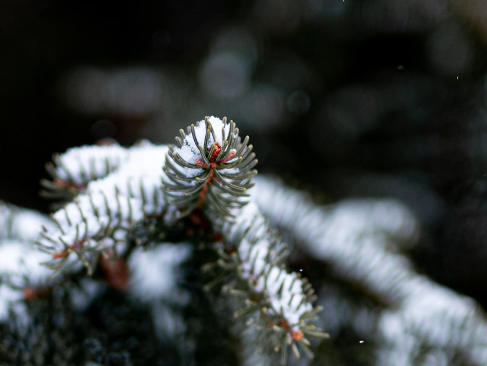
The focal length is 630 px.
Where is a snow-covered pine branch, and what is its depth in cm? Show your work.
Pixel: (109, 206)
Opposite edges: (49, 266), (166, 150)
Apparent size = sqrt((166 - 49)^2 + (266 - 150)^2) = 165 px
True size: about 7.2 cm
Distance = focal length * true size / apparent size = 630 * 7.2 / 165 = 27.5 cm
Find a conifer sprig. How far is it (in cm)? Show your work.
Pixel: (209, 167)
Opposite edges: (185, 215), (230, 120)
Apparent size = sqrt((230 - 185)^2 + (215 - 120)^2) = 105 px
True size: about 4.2 cm
Distance = focal length * true size / apparent size = 630 * 4.2 / 105 = 25.2 cm
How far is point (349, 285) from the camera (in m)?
0.333
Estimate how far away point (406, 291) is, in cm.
34.0
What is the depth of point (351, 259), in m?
0.334
